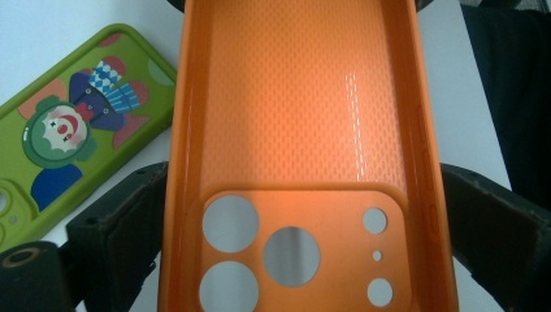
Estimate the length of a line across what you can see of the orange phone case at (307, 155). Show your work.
Actual span ~ 7.4 cm
Endpoints: (170, 155), (437, 155)
Apparent span = 437 - 170 = 267 px
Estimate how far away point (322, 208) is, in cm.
9.0
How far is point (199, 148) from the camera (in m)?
0.094
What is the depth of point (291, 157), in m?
0.094
